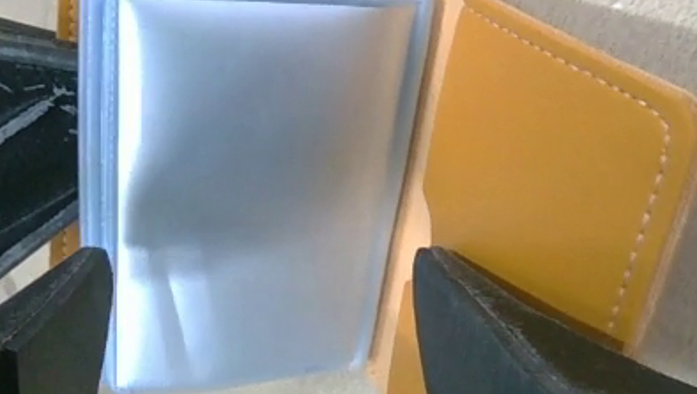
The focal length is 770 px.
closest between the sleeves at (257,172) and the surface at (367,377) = The sleeves at (257,172)
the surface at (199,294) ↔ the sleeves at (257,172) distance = 3 cm
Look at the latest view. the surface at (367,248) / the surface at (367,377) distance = 5 cm
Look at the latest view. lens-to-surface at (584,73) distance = 12 cm
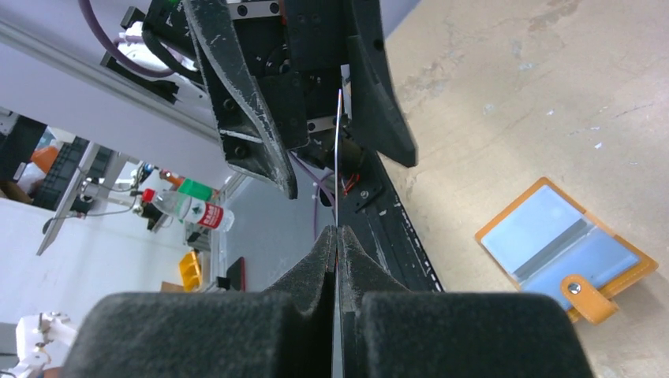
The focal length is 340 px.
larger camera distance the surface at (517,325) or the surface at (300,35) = The surface at (300,35)
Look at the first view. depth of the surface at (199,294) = 15 cm
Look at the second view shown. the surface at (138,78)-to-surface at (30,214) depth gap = 178 cm
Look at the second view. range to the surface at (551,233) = 35 cm
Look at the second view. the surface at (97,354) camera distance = 3 cm
